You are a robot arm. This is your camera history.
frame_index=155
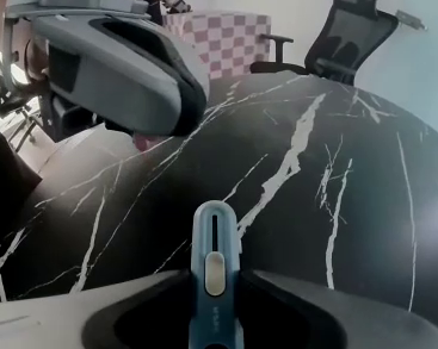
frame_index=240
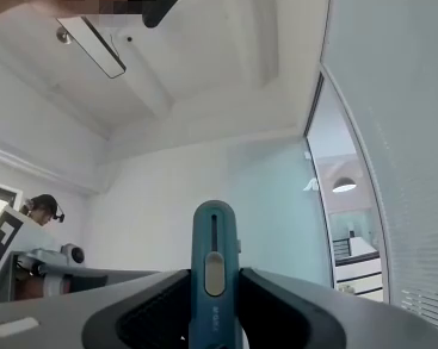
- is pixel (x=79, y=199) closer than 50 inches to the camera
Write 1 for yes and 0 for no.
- 0
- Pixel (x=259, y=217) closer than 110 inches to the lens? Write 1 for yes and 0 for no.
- 1
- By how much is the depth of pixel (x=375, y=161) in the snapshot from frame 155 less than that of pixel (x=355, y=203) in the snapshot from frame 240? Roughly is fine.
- 116 inches
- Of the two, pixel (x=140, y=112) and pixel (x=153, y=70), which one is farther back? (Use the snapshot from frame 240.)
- pixel (x=140, y=112)
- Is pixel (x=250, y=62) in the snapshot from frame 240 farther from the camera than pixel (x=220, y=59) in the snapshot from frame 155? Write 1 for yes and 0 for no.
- 1
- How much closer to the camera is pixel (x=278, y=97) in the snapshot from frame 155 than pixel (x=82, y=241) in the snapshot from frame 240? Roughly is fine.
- 77 inches
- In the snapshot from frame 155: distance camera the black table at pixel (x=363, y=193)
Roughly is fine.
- 6 inches
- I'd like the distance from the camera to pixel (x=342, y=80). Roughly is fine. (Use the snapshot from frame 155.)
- 31 inches
